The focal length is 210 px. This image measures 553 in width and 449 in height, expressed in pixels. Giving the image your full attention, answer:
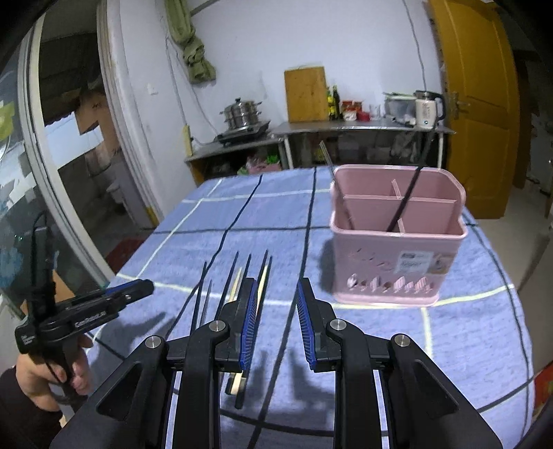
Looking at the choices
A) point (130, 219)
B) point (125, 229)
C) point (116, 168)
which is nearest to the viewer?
point (116, 168)

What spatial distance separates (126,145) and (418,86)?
6.991 feet

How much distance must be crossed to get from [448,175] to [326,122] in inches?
52.10

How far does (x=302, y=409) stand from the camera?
15.1 cm

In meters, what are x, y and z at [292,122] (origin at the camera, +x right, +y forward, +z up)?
(0.138, 1.471, 0.841)

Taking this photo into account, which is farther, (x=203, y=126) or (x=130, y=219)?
(x=130, y=219)

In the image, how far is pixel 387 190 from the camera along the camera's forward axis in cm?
23.7

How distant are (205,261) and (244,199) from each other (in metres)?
0.22

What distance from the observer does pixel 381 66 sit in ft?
3.46

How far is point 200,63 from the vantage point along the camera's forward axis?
1.24 meters

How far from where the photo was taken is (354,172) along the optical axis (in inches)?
9.49

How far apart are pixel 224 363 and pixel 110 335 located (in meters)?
0.35

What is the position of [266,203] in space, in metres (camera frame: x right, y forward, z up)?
(-0.018, 0.497, 0.068)

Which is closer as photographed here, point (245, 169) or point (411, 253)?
point (411, 253)

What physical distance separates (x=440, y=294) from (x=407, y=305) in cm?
5.4

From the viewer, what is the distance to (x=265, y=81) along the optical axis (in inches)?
53.42

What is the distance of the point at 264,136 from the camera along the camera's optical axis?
130.6 cm

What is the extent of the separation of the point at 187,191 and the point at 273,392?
59.59 inches

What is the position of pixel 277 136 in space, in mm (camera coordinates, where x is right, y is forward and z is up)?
(18, 1197, 580)

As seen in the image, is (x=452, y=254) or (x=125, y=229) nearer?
(x=452, y=254)

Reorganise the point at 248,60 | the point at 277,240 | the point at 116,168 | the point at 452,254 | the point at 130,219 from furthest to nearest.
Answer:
the point at 130,219, the point at 116,168, the point at 248,60, the point at 277,240, the point at 452,254

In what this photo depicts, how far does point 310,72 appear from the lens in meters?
1.21

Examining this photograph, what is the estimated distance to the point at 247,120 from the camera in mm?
1303
